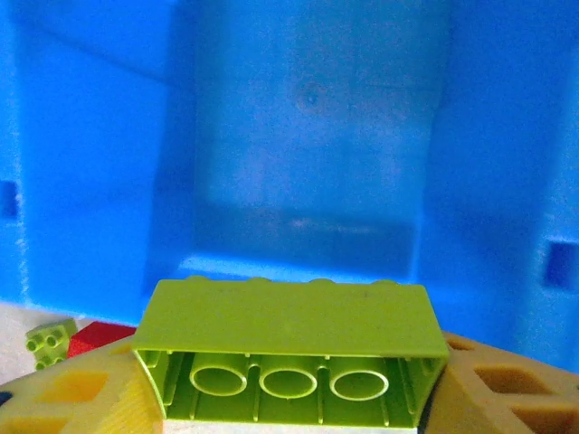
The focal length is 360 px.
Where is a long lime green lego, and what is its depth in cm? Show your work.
Location: (256, 350)
Opposite edges: (133, 348), (447, 355)
Span in pixels = √((447 - 133)² + (355 - 348)²) = 314 px
Actual span ≈ 6.3 cm
Depth = focal length × actual span / span in pixels = 360 × 6.3 / 314 = 7.2 cm
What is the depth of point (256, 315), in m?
0.078
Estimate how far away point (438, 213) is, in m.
0.174
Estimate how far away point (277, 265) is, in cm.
19.9
